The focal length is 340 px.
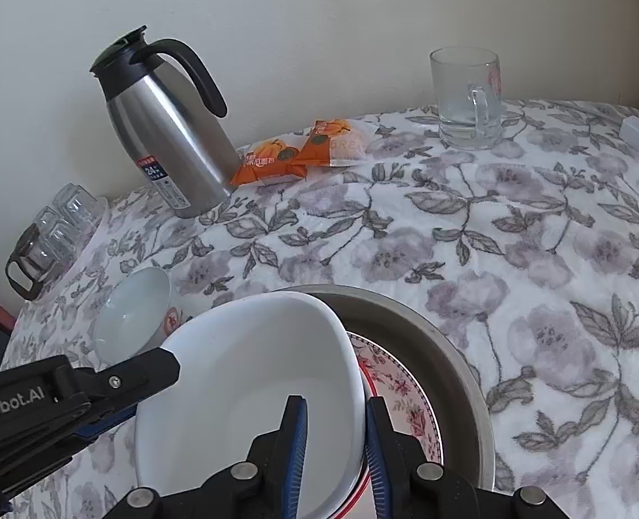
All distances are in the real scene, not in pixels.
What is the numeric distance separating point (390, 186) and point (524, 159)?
16.6 cm

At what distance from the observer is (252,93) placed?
0.501 meters

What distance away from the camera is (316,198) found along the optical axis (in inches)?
14.69

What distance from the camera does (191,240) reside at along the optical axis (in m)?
0.411

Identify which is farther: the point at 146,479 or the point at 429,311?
the point at 429,311

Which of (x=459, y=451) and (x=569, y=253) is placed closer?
(x=459, y=451)

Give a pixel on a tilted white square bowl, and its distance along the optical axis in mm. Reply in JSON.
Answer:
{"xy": [245, 386], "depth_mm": 158}

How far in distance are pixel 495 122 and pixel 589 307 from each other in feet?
0.771

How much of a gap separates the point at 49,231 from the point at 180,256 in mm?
326

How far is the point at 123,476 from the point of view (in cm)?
24.4

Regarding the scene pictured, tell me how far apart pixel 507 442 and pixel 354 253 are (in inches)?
8.29

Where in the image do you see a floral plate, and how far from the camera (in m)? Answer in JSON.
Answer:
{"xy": [407, 403], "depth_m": 0.179}

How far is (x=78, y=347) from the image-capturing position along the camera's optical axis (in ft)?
1.235

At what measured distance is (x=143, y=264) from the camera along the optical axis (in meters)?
0.428

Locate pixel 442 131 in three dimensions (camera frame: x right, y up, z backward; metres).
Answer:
(0.151, 0.166, -0.392)

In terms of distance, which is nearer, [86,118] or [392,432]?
[392,432]

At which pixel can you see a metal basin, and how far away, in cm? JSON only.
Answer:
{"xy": [457, 369], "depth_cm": 16.9}

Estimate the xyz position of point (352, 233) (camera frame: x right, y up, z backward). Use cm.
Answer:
(3.3, 2.6, -33.8)

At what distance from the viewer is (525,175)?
12.41 inches

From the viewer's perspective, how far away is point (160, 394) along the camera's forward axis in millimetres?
142
